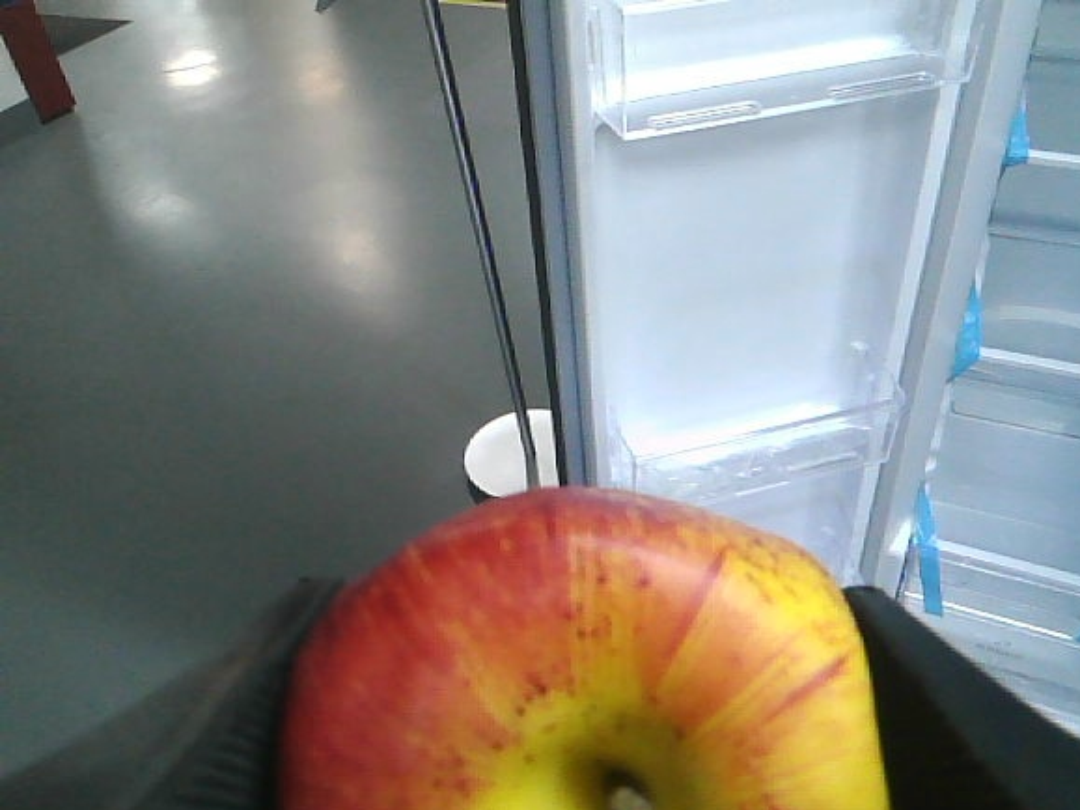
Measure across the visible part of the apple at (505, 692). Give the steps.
Physical span ≈ 5.9 cm
Opposite edges: (290, 692), (870, 692)
Span in pixels = 870 − 290 = 580 px
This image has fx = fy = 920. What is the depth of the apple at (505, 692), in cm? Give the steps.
Distance from the camera = focal length × physical span ÷ span in pixels = 920 × 5.9 ÷ 580 = 9.4 cm
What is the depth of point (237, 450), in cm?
206.0
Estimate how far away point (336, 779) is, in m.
0.089
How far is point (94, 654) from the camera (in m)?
1.658
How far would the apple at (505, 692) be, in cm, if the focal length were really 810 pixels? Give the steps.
Distance from the camera = focal length × physical span ÷ span in pixels = 810 × 5.9 ÷ 580 = 8.2 cm
